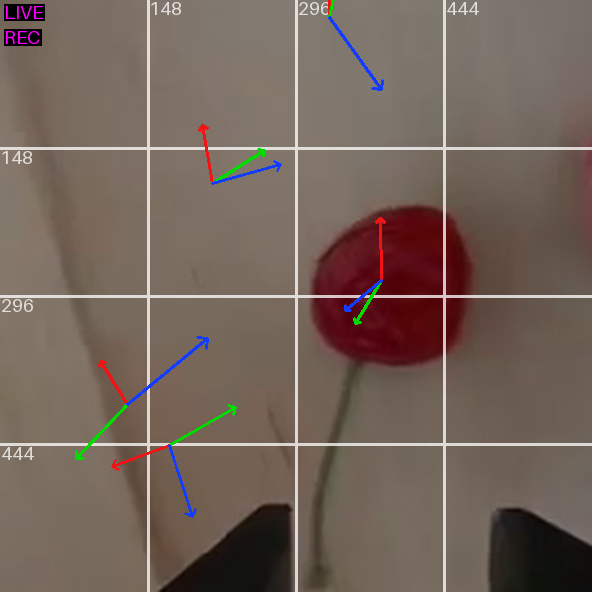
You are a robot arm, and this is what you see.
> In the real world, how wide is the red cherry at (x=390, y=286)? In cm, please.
around 2.5 centimeters
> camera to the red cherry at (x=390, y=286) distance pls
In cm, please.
around 12.9 centimeters
